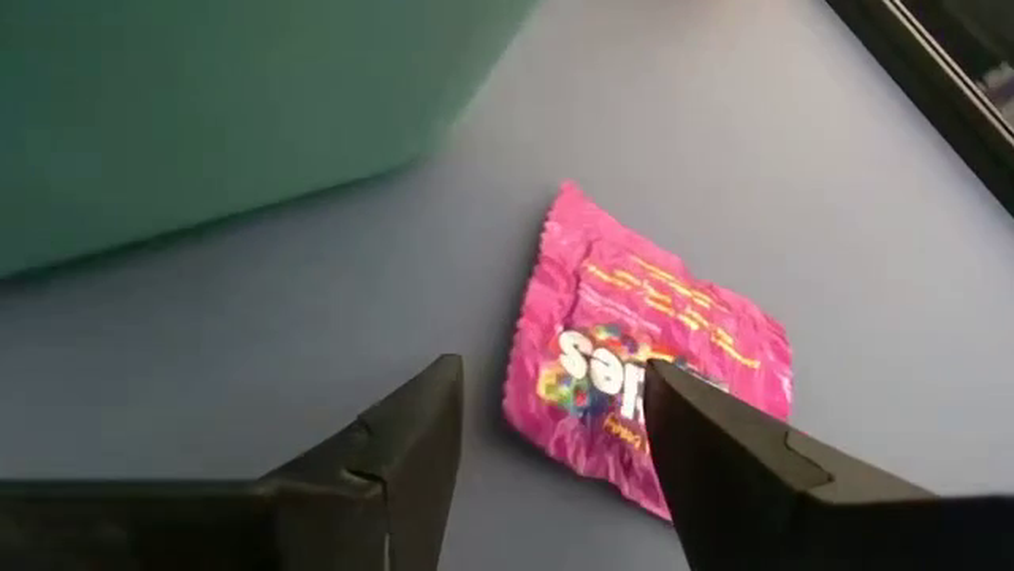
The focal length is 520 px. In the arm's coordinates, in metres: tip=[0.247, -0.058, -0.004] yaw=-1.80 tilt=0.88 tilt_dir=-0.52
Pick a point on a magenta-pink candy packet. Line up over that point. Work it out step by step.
Magenta-pink candy packet: at (618, 310)
Spot straight below the gripper: (550, 383)
Gap right in the picture ≈ 0.019 m
Gap up in the picture ≈ 0.021 m
Picture right, in the arm's axes = (cos(yaw), sin(yaw)) = (cos(-1.80), sin(-1.80)) = (-0.227, -0.974)
Picture up, in the arm's axes = (-sin(yaw), cos(yaw)) = (0.974, -0.227)
Move = gap right × picture right + gap up × picture up = 0.019 × (-0.227, -0.974) + 0.021 × (0.974, -0.227) = (0.016, -0.023) m
New position = tip + move = (0.247, -0.058) + (0.016, -0.023) = (0.263, -0.081) m
Distance to move = √(0.016² + (-0.023)²) = 0.028 m
Lined up before moving (within 0.02 m)? 0.028 ≥ 0.02, so no
